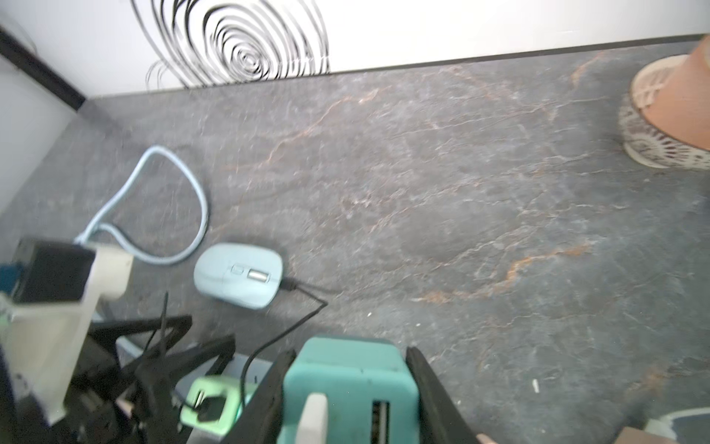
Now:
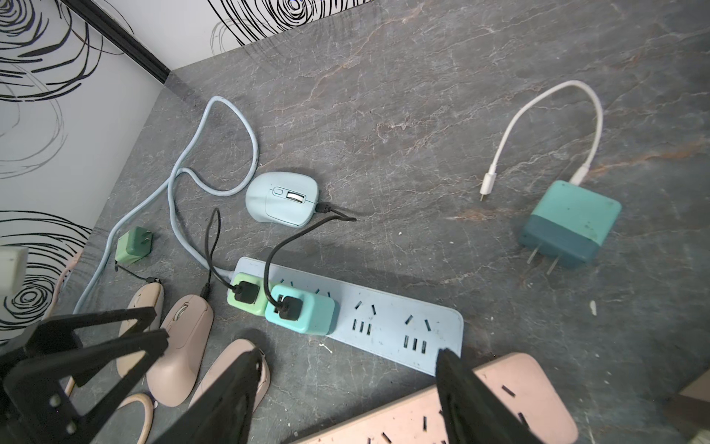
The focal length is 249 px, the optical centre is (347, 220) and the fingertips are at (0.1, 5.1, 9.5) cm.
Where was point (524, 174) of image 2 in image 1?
[472, 260]
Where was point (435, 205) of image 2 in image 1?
[401, 286]
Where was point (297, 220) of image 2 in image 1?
[260, 301]
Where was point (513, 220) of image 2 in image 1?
[467, 303]
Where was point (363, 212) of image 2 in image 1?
[331, 290]
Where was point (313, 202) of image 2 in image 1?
[277, 281]
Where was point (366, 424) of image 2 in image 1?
out of view
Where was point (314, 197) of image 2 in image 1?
[278, 274]
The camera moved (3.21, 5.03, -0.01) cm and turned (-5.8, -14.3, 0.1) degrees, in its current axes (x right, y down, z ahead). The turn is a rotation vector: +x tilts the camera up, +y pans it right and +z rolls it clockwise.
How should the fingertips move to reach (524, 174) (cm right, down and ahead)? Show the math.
In image 1: (472, 260)
Lens distortion: small, but non-square pixels can throw off triangulation
Estimated depth ≈ 21.5 cm
Right of the camera ≈ 15.3 cm
Down from the camera ≈ -3.7 cm
Offset = (right, down, depth) − fingertips = (15.3, -3.7, 21.5) − (0.1, 5.1, 9.5) = (15.2, -8.8, 12.0) cm
Between the fingers? no
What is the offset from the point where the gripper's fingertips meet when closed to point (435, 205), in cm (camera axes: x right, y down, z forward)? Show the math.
In image 1: (401, 286)
Lens distortion: small, but non-square pixels can throw off triangulation
Estimated depth ≈ 23.7 cm
Right of the camera = (x − centre x) × depth ÷ focal length = (435 − 347) × 23.7 ÷ 249 = 8.4 cm
Down from the camera = (y − centre y) × depth ÷ focal length = (205 − 220) × 23.7 ÷ 249 = -1.4 cm
Offset = (right, down, depth) − fingertips = (8.4, -1.4, 23.7) − (0.1, 5.1, 9.5) = (8.3, -6.5, 14.2) cm
Between the fingers? no
